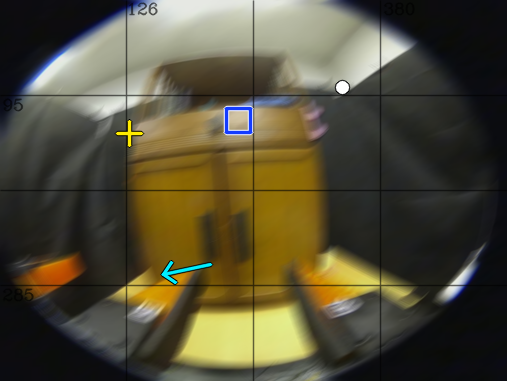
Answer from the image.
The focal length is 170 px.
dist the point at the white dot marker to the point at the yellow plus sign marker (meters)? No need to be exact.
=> About 1.81 m.
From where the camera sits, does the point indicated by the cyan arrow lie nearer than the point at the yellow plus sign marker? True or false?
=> True.
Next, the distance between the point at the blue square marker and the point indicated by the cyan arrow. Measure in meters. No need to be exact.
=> About 0.59 m.
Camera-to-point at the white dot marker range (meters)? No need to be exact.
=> About 1.09 m.
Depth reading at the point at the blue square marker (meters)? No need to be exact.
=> About 0.46 m.
